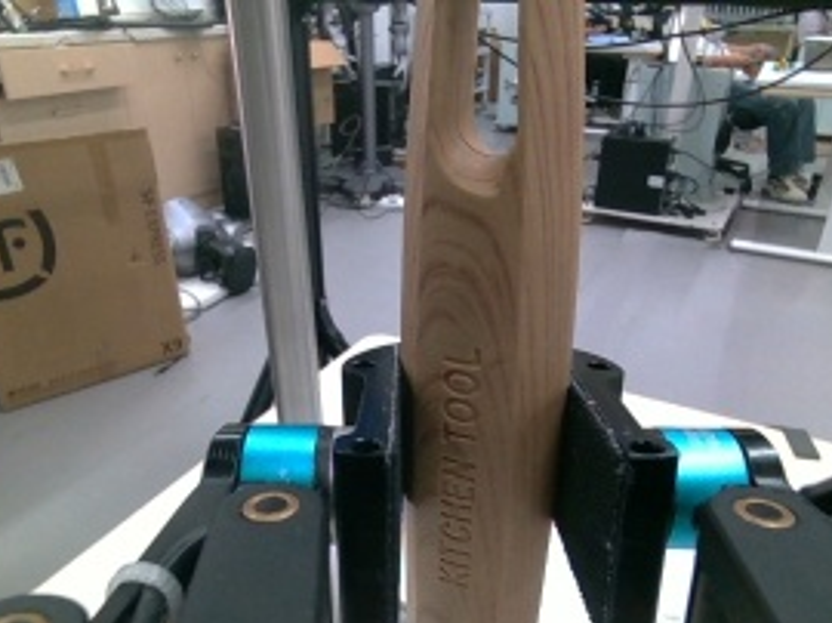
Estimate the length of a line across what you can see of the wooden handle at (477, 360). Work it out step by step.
Real span ≈ 2.3 cm
Edges: (404, 358), (567, 364)
Apparent span = √((567 − 404)² + (364 − 358)²) = 163 px
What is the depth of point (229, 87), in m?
3.156
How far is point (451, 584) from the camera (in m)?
0.108
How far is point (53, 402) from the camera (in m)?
1.802
